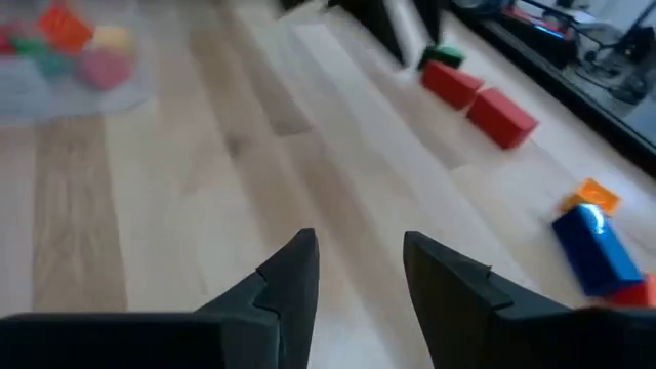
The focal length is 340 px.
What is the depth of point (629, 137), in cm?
36.4
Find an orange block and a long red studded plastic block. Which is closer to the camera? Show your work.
Orange block: pixel (590, 193), depth: about 28.9 cm
Long red studded plastic block: pixel (495, 114), depth: about 33.5 cm
Depths: 28.9 < 33.5
Closer to the camera: orange block
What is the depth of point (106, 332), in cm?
3.6
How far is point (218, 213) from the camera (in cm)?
24.2
